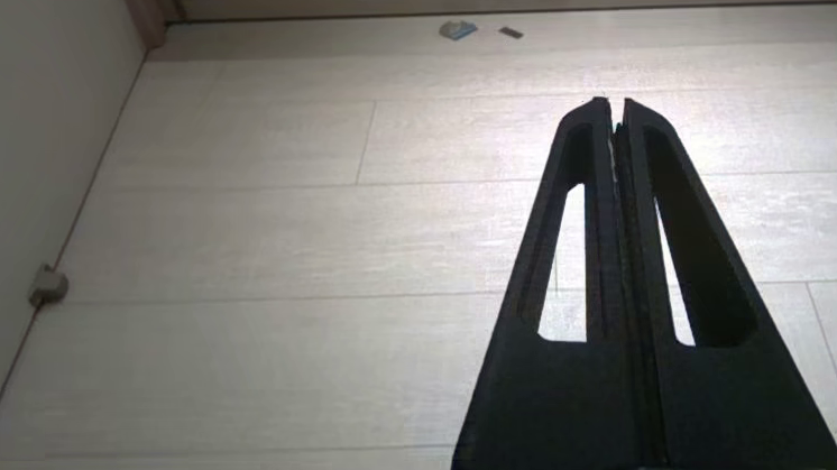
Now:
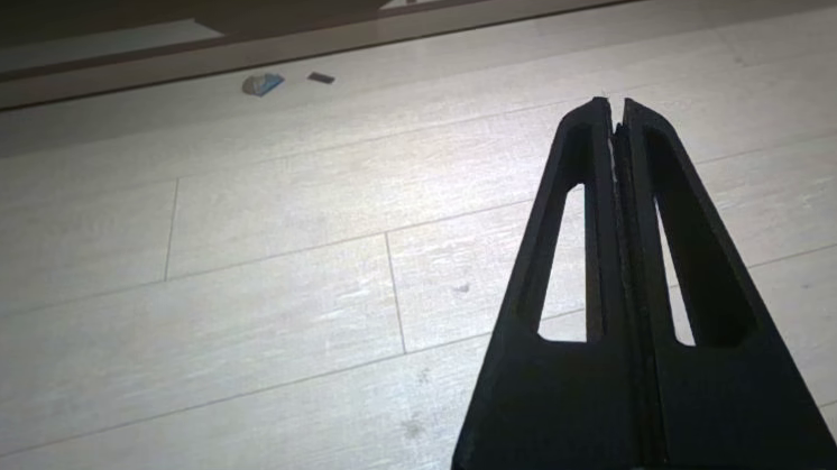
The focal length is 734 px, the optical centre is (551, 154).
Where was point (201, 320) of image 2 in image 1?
[382, 225]
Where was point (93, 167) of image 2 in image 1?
[308, 80]
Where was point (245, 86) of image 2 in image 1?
[442, 30]
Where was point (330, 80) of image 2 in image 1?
[519, 35]
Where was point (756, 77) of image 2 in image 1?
out of view
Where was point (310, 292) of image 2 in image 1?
[478, 219]
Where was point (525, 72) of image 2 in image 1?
[704, 56]
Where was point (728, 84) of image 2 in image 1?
out of view
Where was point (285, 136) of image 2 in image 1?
[473, 79]
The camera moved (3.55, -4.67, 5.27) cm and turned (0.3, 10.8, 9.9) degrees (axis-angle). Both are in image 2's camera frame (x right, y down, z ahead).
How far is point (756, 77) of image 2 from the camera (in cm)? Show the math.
Match in image 1: out of view, so can't triangulate
Estimated depth ≈ 122.8 cm
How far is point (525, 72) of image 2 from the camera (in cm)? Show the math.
Match in image 1: (704, 56)
Lens distortion: small
Without the rotation = (704, 56) rotated by (-0.3, -10.8, -9.9) degrees = (546, 49)
Disparity in y = 49 − 72 = -23 px
Pixels from centre = 49 − 154 = -105 px
Depth = (focal length × move down − pixels from centre × move ahead) / disparity = (734 × (-4.67) − (-105) × 5.27) / (-23) = (-3427.78 − (-553.35)) / (-23) = -2874.43 / (-23) = 125.0 cm
